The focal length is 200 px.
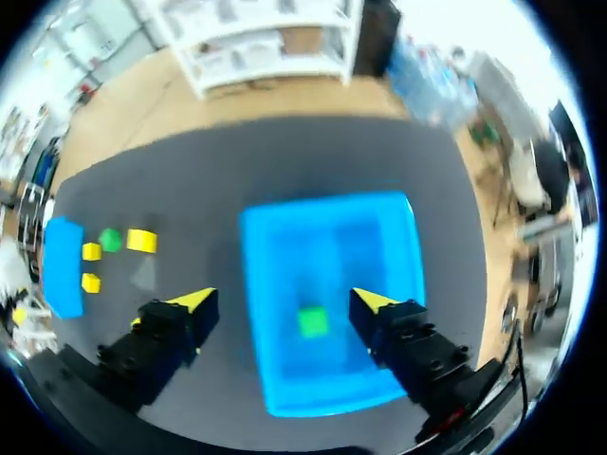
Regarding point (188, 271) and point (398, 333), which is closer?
point (398, 333)

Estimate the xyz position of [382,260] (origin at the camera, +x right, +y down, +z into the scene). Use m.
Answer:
(0.116, 0.049, 0.235)

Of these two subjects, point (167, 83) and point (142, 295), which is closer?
point (142, 295)

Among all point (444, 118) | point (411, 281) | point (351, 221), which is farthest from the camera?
point (444, 118)

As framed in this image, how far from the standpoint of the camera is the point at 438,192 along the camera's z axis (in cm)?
25.5

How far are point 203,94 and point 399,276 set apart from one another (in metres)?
1.637

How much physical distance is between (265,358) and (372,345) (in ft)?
0.426

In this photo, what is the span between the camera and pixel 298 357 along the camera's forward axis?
21.4cm

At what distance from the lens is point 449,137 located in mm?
279

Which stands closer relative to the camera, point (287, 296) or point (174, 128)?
point (287, 296)

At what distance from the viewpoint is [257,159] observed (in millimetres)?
281

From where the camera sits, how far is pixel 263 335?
174mm

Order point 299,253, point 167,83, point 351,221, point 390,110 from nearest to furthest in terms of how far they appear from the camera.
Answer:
1. point 351,221
2. point 299,253
3. point 390,110
4. point 167,83

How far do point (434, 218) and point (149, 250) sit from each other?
43.6 centimetres

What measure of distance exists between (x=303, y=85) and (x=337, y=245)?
1389 millimetres

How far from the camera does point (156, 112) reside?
1265 mm

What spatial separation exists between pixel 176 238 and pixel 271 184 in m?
0.162

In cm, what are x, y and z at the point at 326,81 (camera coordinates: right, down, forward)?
(25.7, -103.9, 120.2)

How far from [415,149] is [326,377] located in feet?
1.223

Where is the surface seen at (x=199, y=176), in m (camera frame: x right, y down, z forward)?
(-0.142, -0.069, 0.281)

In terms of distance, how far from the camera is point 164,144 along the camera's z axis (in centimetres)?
30.4

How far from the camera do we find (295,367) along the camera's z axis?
0.210 meters

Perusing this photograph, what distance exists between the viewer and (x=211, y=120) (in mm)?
1181
